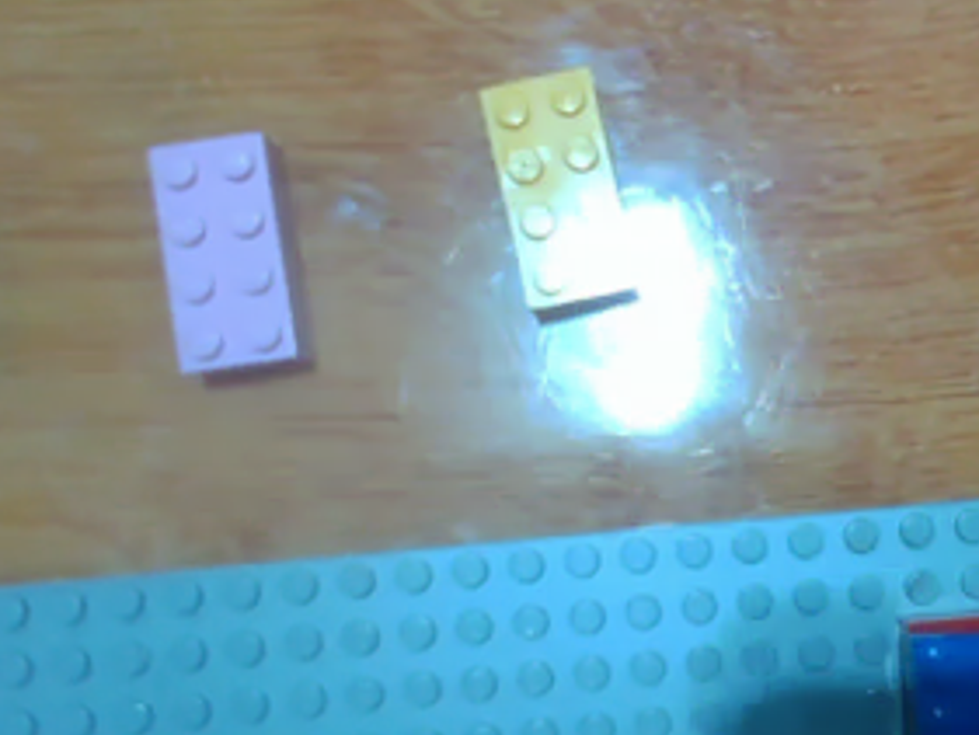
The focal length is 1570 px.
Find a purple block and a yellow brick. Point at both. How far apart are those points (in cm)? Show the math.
Purple block: at (224, 235), depth ≈ 21.9 cm
Yellow brick: at (541, 113), depth ≈ 22.2 cm
Offset across the image ≈ 4.7 cm
Depth offset = 22.2 − 21.9 = 0.3 cm
Straight-line distance = √(offset across the image² + depth offset²) = √(4.7² + 0.3²) = 4.7 cm
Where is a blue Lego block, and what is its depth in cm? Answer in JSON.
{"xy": [977, 687], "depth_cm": 18.9}
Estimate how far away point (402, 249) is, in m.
0.228
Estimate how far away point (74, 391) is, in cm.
22.7
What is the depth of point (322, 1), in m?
0.230
